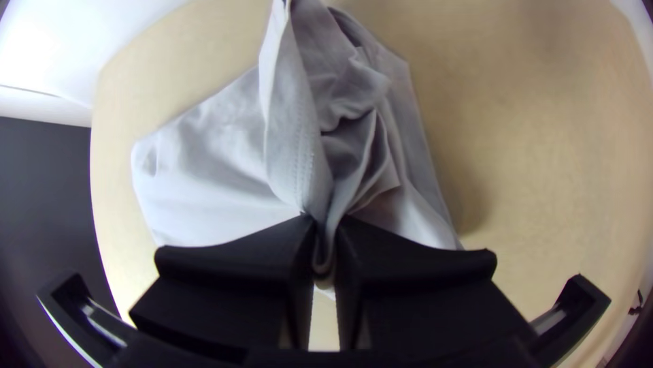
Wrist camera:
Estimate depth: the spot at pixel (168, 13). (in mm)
256
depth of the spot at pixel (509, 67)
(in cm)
14.3
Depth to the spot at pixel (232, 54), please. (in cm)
21.2
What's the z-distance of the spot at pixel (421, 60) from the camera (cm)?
16.5
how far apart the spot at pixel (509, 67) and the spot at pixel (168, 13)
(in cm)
44.9
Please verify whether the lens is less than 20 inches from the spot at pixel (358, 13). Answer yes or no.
Yes
